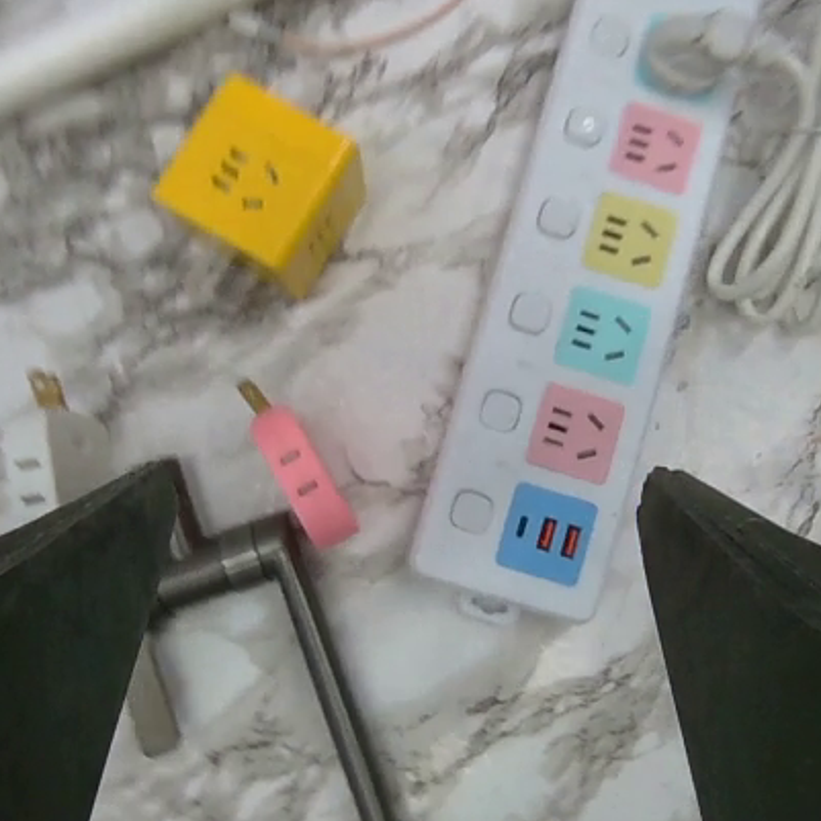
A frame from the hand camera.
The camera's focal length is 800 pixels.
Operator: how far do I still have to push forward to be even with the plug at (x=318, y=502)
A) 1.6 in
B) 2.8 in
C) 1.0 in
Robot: B)
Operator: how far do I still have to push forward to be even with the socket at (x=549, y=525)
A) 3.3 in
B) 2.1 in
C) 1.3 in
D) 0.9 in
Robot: A)
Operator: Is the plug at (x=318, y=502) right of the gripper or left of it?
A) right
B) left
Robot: B)
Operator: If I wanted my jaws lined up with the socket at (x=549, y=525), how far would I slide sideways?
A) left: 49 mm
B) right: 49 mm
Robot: B)
